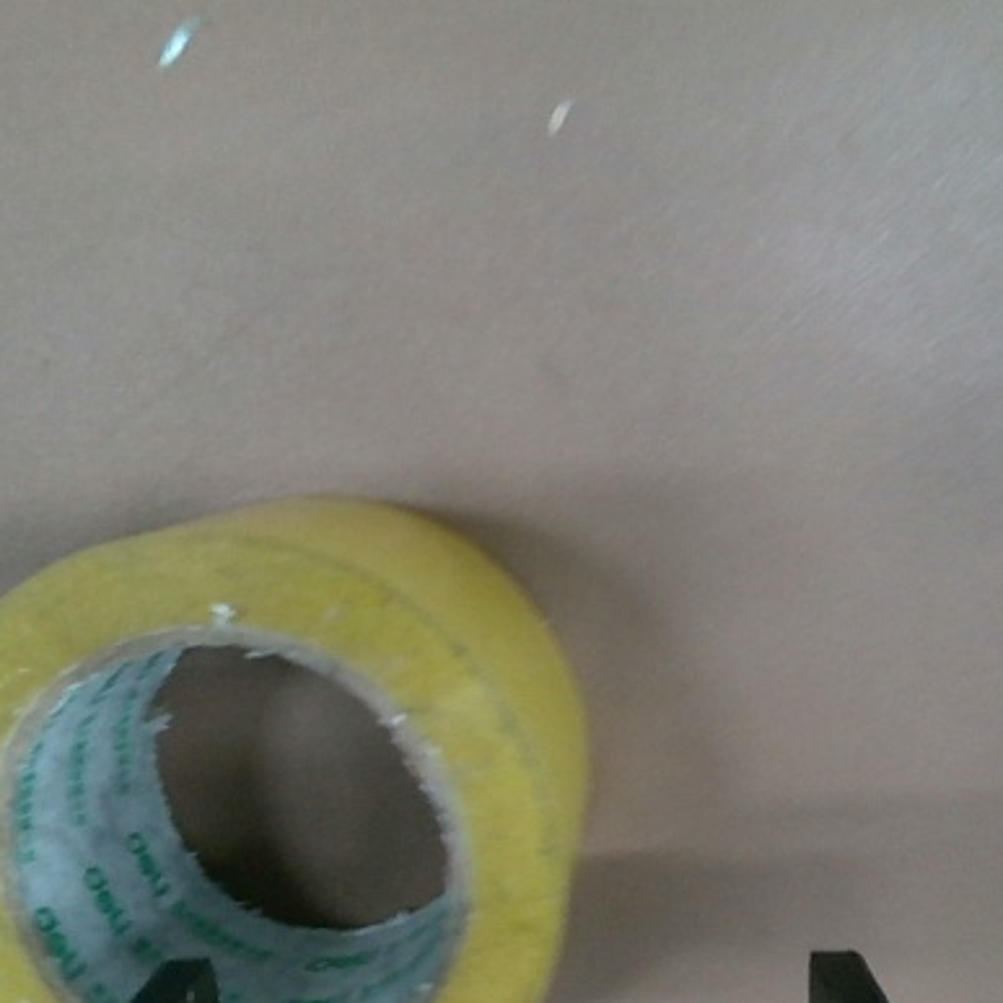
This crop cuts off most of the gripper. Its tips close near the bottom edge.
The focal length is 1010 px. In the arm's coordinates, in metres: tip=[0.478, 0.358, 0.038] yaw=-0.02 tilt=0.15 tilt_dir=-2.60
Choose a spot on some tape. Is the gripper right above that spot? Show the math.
Tape: at (60, 882)
Spot straight below the gripper: (515, 973)
Gap right in the image ≈ -0.074 m
Gap up in the image ≈ 0.015 m
Image right, in the arm's axes = (cos(yaw), sin(yaw)) = (cos(-0.02), sin(-0.02)) = (1.000, -0.020)
Image up, in the arm's axes = (-sin(yaw), cos(yaw)) = (0.020, 1.000)
Move = gap right × image right + gap up × image up = -0.074 × (1.000, -0.020) + 0.015 × (0.020, 1.000) = (-0.074, 0.016) m
Target = tip + move = (0.478, 0.358) + (-0.074, 0.016) = (0.404, 0.374) m
Length of the move = √((-0.074)² + 0.016²) = 0.076 m
Lined up (within 0.02 m)? 0.076 ≥ 0.02, so no
